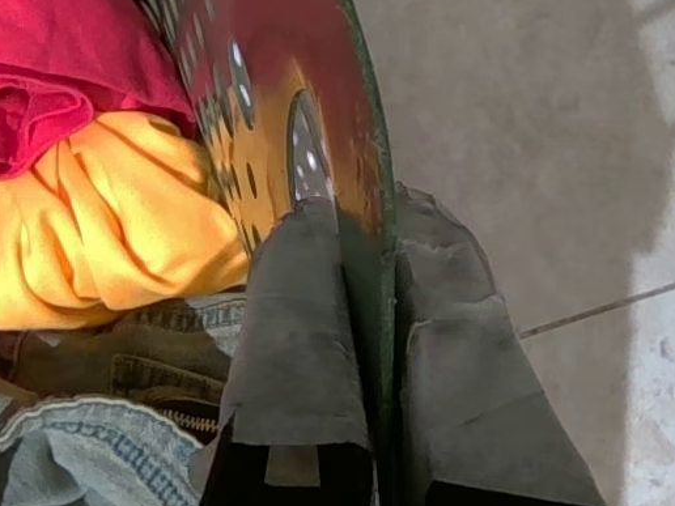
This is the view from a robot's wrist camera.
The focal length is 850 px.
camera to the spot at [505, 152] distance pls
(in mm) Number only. 453
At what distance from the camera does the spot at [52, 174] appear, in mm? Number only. 275
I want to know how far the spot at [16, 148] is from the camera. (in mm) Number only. 271
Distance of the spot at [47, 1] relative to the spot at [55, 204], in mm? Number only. 66
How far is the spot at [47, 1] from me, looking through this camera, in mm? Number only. 243
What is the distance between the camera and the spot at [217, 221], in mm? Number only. 273
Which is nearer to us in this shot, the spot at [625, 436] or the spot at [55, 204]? spot at [55, 204]
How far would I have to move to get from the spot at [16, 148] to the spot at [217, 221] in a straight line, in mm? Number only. 71
